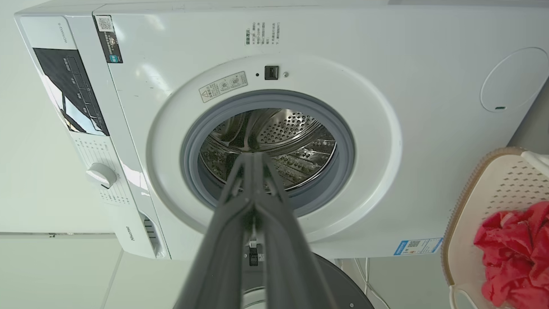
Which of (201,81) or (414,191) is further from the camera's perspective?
(414,191)

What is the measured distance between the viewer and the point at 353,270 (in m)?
1.450

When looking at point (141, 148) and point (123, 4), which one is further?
point (141, 148)

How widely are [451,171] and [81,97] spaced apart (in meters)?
0.699

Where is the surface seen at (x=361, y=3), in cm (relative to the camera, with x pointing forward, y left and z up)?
(37.6, -11.5, 20.3)

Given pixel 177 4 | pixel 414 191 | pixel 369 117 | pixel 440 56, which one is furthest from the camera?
pixel 414 191

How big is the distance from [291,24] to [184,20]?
14.4 centimetres

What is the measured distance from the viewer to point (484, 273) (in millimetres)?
546

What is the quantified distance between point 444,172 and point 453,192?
0.252ft

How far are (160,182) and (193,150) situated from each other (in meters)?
0.112

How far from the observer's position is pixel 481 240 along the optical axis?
0.540 metres

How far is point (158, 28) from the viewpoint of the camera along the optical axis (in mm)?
358

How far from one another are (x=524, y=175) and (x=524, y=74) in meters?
0.164

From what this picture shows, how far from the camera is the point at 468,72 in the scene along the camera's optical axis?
449 millimetres

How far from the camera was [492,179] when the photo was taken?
1.591 ft

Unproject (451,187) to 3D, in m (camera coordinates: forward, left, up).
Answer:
(0.617, -0.372, -0.069)

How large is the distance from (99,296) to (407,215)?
3.330ft

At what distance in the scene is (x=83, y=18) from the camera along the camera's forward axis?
1.119 feet

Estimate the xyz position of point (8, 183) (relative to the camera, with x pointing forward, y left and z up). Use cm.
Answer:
(107.6, 115.1, -12.7)

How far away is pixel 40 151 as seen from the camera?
100.8 centimetres

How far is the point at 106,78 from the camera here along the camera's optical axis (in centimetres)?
39.7

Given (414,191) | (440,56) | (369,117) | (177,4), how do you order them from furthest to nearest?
(414,191), (369,117), (440,56), (177,4)
